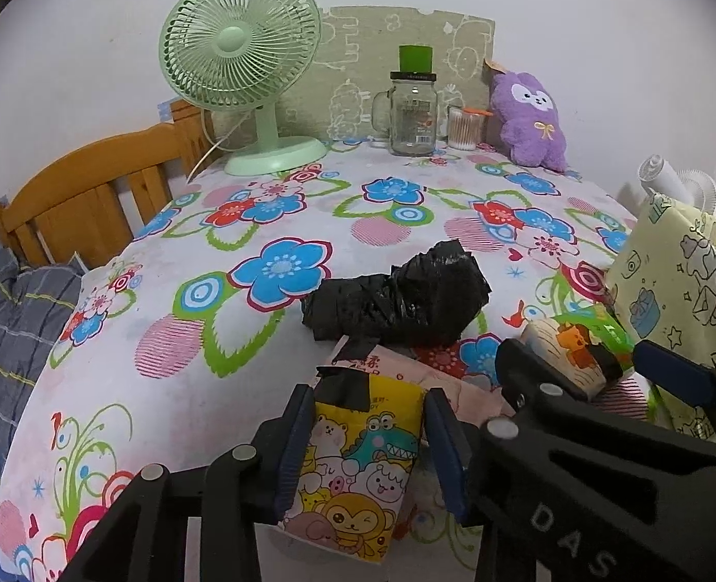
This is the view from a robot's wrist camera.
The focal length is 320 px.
What's the range from the camera to pixel column 299, row 128? Use centimetres.
=> ~56.7 cm
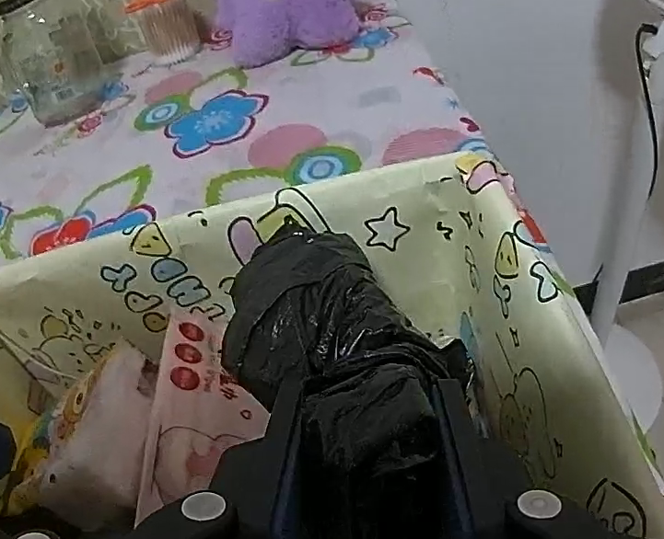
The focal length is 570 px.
What's the range from the camera to pixel column 397, row 22? Use centimetres.
=> ~50.3 cm
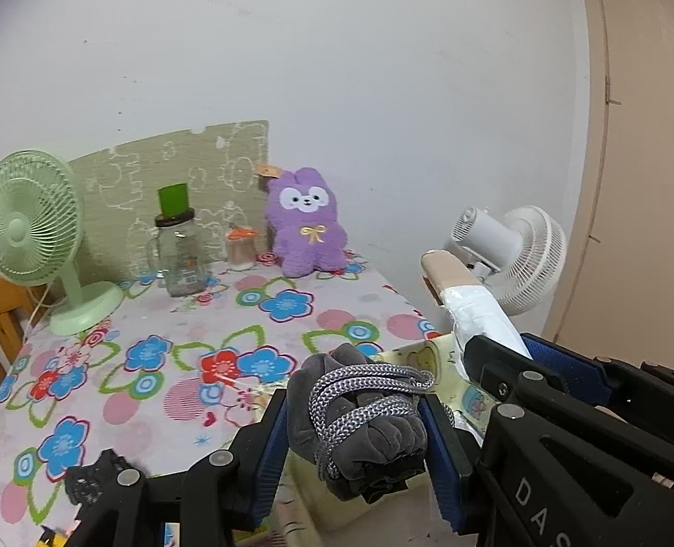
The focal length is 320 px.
What's the range from the camera to pixel column 193, row 312? Use centimetres.
=> ~47.2 cm
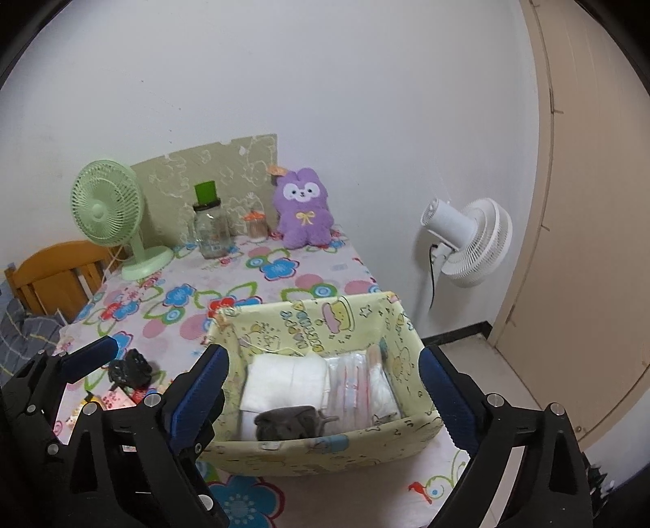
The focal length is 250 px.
What's the range from the camera to pixel column 221, row 87? Use centimetres.
=> ~48.4 cm
